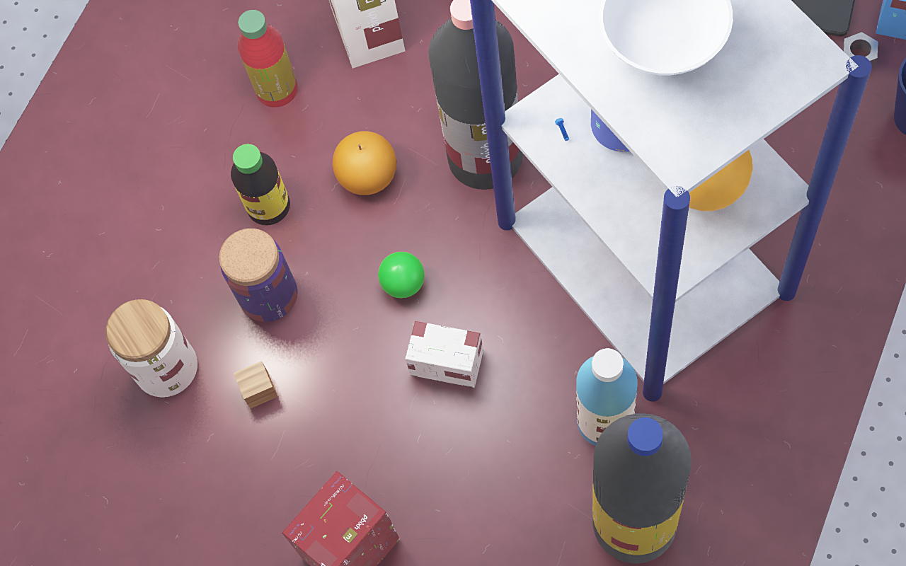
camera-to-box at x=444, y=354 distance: 1.60 metres
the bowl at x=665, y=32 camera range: 1.24 metres
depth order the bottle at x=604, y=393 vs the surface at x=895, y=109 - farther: the surface at x=895, y=109
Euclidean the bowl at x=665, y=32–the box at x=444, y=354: 0.50 metres
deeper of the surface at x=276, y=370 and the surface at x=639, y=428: the surface at x=276, y=370
